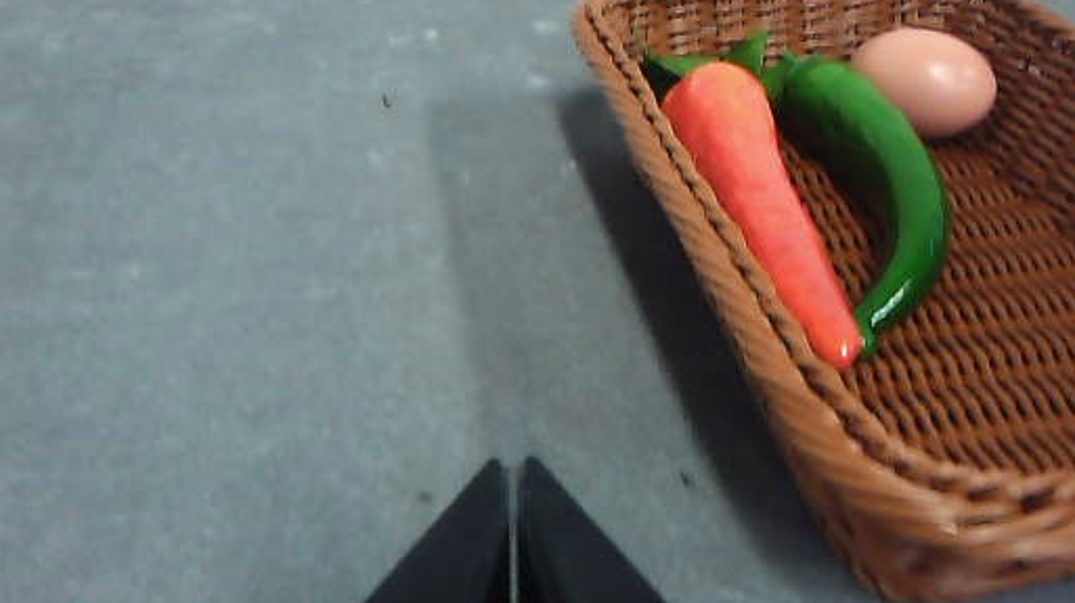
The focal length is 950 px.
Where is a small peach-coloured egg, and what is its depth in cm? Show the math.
Pixel: (927, 80)
Edge pixels: (890, 32), (980, 122)
Span in pixels = √((980 - 890)² + (122 - 32)²) = 127 px
Real span ≈ 5.3 cm
Depth = focal length · real span / span in pixels = 950 · 5.3 / 127 = 39.6 cm
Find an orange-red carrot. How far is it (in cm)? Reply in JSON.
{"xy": [765, 197], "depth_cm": 31.6}
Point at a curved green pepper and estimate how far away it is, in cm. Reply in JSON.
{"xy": [883, 172], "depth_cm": 34.5}
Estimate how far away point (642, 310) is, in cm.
33.6
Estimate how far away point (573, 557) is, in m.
0.093
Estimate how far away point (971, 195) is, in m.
0.377
